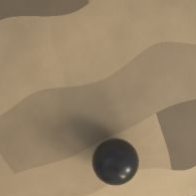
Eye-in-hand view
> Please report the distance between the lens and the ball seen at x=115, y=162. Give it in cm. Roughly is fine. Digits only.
20
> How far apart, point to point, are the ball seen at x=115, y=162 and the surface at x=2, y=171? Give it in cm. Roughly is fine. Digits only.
11
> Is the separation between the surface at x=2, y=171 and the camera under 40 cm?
Yes.
